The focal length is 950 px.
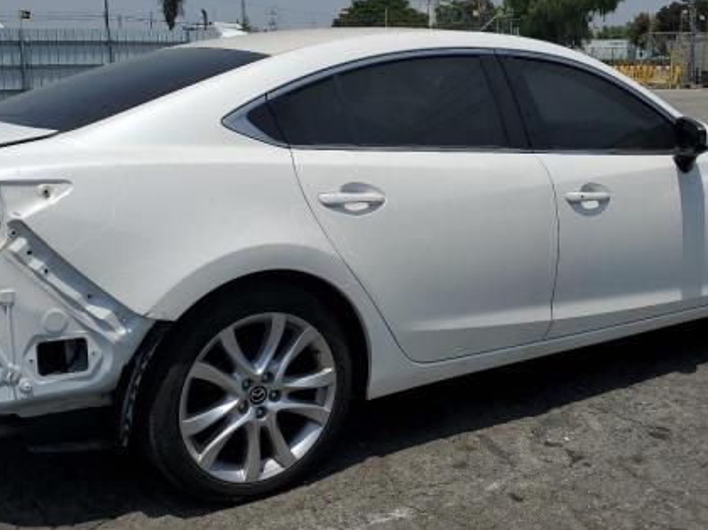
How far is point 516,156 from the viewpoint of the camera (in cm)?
375

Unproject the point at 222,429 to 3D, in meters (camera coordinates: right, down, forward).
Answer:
(-0.44, 0.54, 3.15)

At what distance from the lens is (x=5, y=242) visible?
273 cm

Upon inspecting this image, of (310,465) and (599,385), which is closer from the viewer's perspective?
(310,465)

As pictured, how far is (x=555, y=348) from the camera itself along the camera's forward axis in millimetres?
3984

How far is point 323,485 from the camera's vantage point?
3421 millimetres

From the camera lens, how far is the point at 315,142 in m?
3.29

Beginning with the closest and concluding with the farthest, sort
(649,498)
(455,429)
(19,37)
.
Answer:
1. (649,498)
2. (455,429)
3. (19,37)

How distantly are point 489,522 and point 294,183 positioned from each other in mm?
1291

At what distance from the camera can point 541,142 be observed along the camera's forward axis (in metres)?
3.86

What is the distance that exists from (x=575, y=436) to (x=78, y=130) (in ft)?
7.37

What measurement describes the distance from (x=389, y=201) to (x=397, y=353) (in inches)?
22.4

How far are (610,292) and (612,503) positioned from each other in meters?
1.06

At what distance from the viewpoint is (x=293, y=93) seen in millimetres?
3312

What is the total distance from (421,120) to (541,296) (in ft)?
2.85

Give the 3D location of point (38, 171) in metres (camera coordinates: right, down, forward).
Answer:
(-0.92, -0.27, 2.75)

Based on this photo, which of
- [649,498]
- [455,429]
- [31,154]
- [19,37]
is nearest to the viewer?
[31,154]

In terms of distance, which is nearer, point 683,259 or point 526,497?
point 526,497

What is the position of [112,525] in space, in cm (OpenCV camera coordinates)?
(-79, 85, 313)

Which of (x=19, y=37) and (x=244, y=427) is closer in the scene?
(x=244, y=427)

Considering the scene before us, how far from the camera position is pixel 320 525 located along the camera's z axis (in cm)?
314

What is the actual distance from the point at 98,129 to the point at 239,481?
1.25 meters

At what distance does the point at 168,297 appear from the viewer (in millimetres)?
2876
